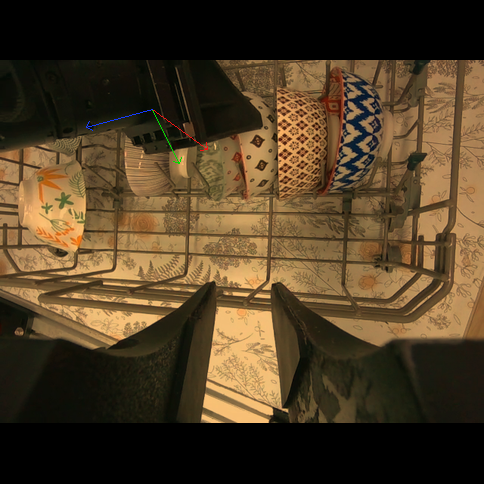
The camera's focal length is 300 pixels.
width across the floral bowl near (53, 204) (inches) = 3.2
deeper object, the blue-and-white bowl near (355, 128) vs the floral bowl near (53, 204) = floral bowl
